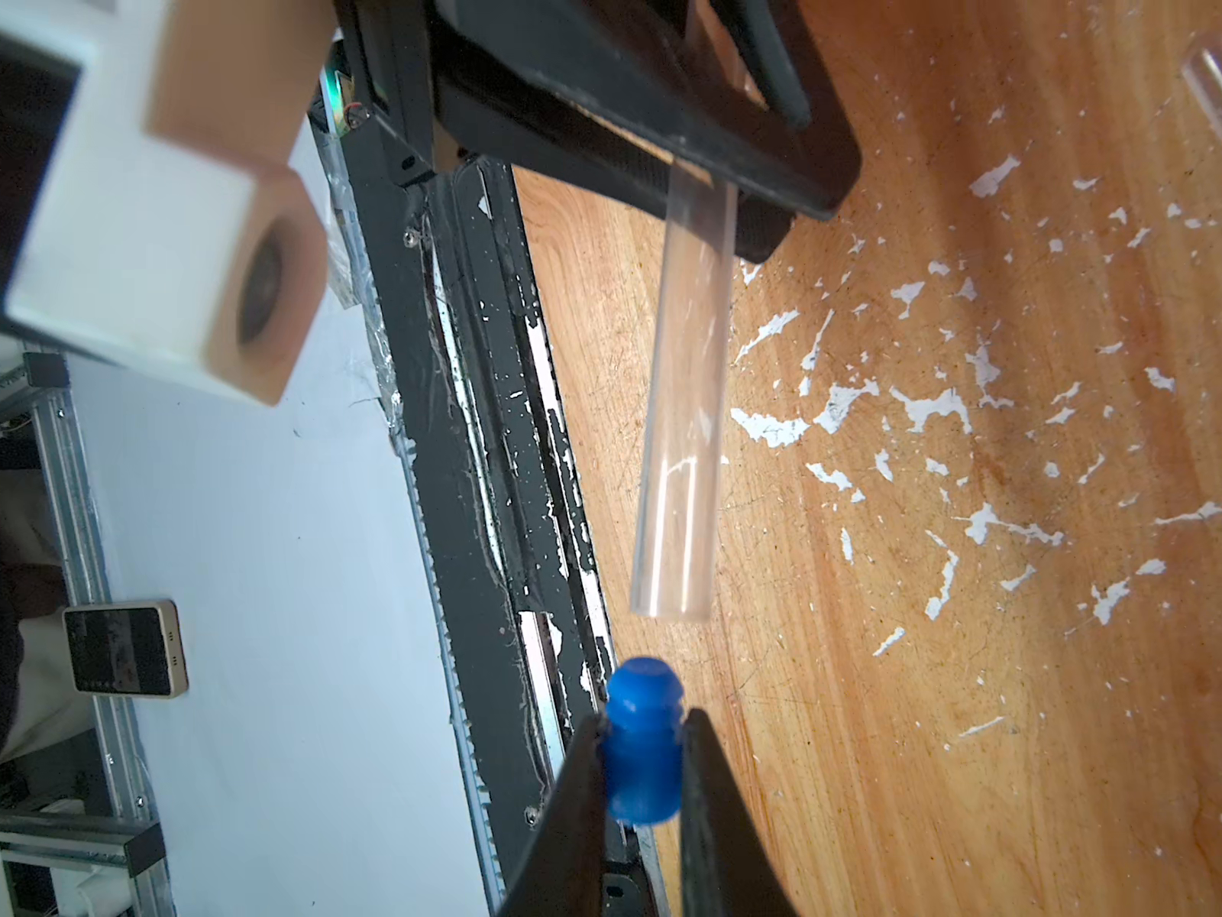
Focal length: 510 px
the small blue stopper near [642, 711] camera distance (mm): 85
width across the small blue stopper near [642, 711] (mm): 13
